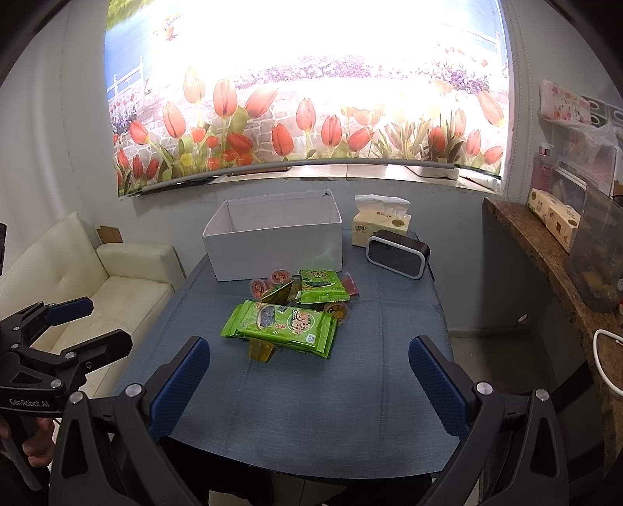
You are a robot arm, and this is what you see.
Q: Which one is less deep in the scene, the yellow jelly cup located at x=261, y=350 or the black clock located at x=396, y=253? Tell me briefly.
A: The closer one is the yellow jelly cup.
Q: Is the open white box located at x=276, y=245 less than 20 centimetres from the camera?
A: no
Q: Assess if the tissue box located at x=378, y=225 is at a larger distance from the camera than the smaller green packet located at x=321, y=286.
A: yes
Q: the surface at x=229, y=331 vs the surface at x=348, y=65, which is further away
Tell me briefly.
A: It would be the surface at x=348, y=65.
